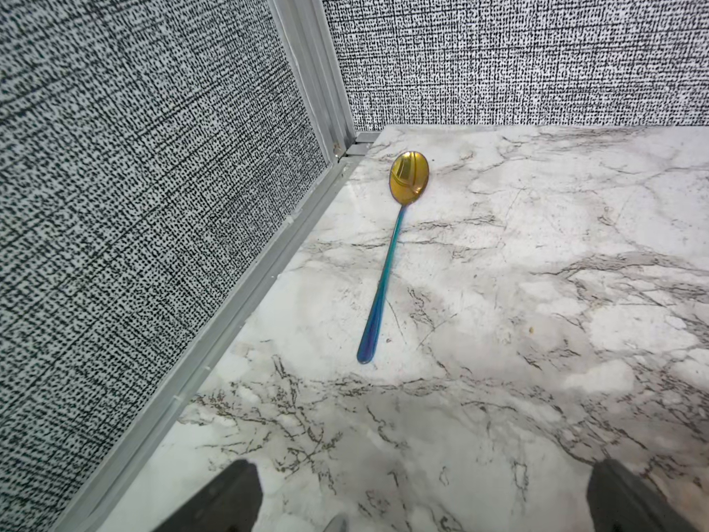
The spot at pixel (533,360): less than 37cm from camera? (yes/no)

yes

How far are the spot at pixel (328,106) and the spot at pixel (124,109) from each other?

Straight line: 218mm.

